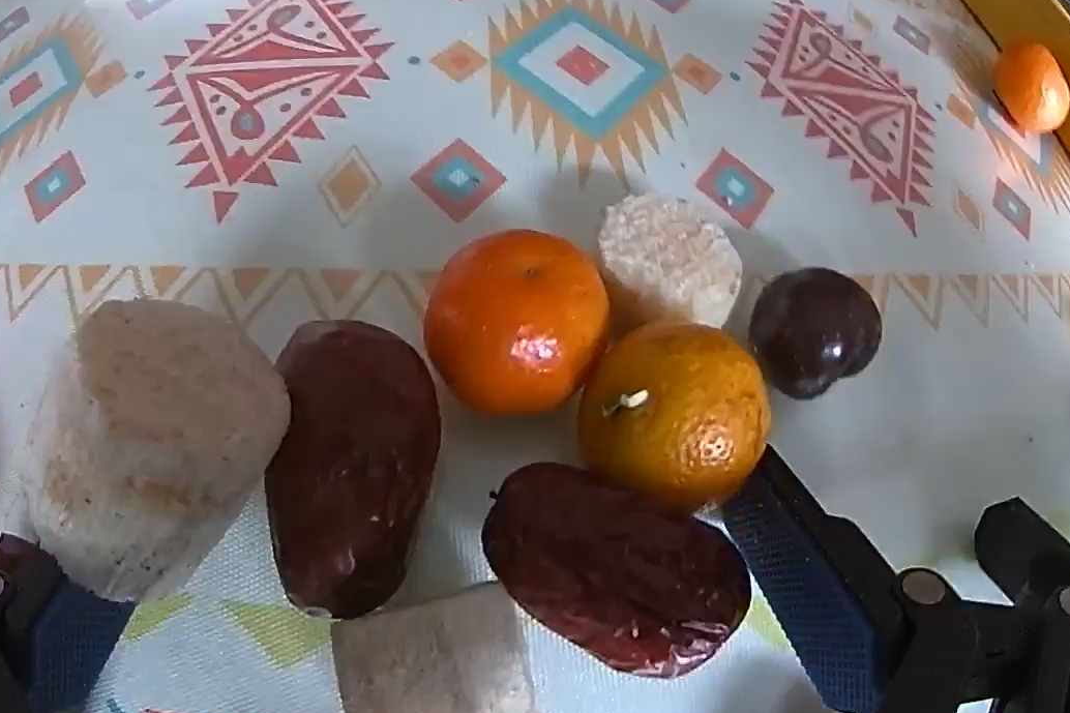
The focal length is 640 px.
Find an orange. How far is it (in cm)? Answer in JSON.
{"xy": [516, 320], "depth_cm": 10.3}
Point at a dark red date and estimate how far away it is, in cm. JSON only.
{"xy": [643, 587], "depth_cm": 7.9}
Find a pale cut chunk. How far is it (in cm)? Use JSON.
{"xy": [436, 680], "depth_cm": 7.8}
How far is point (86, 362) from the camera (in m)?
0.074
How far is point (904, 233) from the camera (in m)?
0.146
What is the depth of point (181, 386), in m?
0.076
